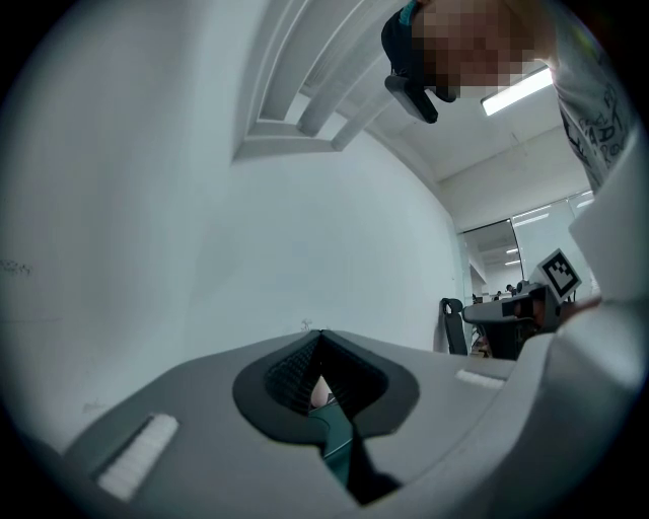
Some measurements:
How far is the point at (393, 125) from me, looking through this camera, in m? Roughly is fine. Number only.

1.58

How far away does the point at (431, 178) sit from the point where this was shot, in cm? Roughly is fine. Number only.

225

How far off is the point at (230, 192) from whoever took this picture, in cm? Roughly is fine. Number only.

49

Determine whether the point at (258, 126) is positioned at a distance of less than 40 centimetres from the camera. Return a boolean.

false

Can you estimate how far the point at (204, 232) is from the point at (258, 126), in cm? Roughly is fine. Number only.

61

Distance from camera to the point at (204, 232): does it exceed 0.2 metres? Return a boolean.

true

